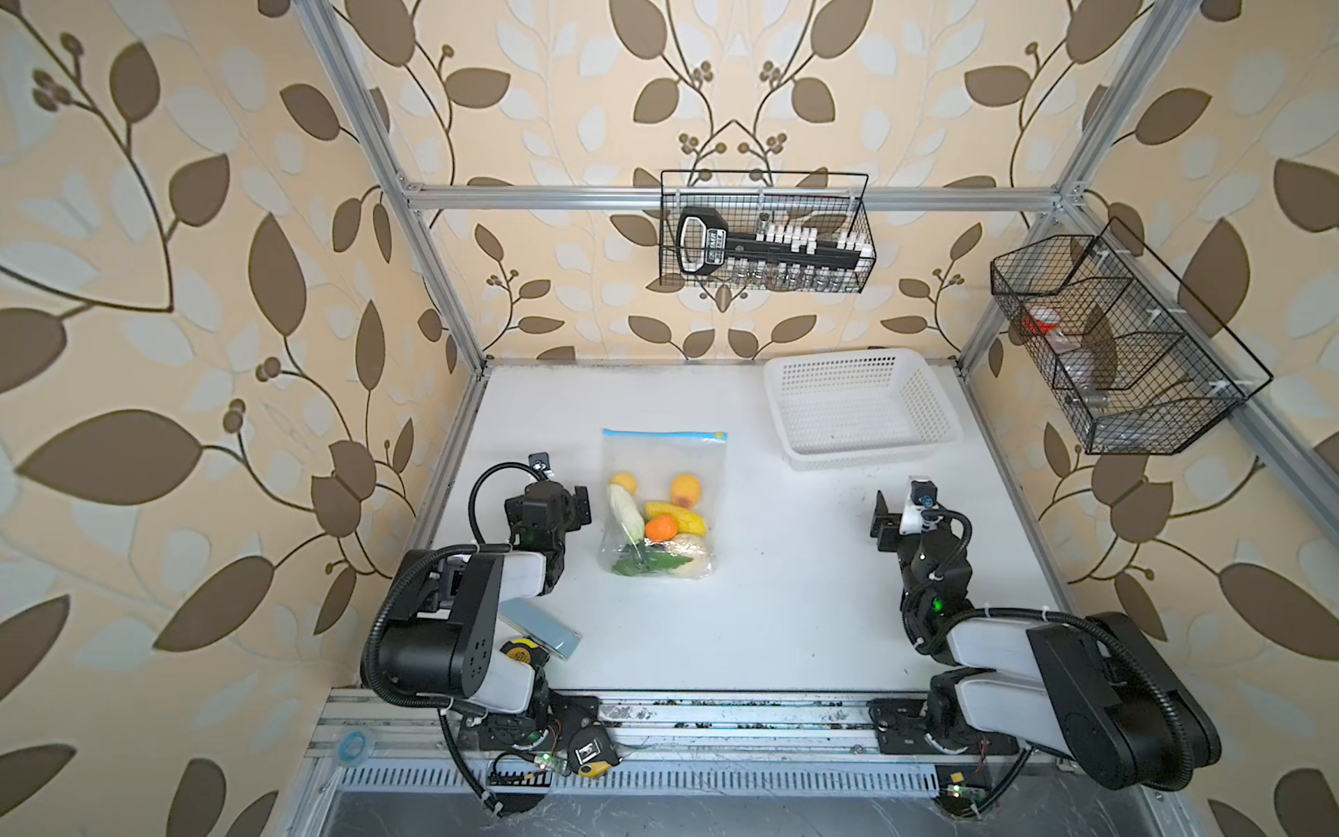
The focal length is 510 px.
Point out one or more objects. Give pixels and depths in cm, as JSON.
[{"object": "red capped item in basket", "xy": [1046, 319], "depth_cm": 82.0}, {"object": "black socket tool set", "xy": [706, 244], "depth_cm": 85.6}, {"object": "grey blue flat plate", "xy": [530, 619], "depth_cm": 85.4}]
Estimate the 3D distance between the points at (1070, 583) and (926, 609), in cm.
44.7
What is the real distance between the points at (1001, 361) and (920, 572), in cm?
68.9
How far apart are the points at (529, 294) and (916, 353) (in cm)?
84.9
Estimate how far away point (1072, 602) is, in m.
0.924
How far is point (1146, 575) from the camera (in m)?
0.785
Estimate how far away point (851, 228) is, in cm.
96.7
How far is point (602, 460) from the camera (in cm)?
105.7
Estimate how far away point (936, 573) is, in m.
0.656
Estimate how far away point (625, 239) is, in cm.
101.9
